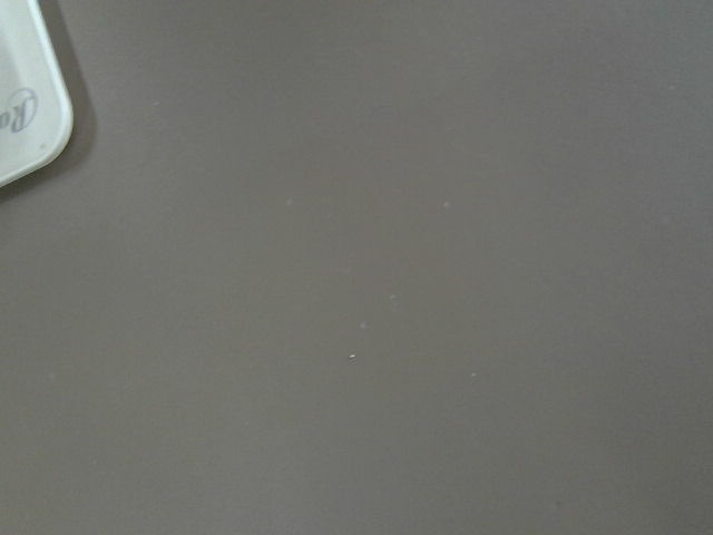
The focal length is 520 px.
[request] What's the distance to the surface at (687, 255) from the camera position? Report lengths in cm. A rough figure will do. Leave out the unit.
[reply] 27
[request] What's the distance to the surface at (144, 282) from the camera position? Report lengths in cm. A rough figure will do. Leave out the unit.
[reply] 33
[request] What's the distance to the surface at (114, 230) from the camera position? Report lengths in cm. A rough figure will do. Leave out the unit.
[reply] 34
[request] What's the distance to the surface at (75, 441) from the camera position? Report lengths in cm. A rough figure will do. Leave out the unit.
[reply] 35
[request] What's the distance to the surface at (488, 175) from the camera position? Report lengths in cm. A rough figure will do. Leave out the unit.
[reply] 29
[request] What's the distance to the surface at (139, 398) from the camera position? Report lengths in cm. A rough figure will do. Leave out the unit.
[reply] 33
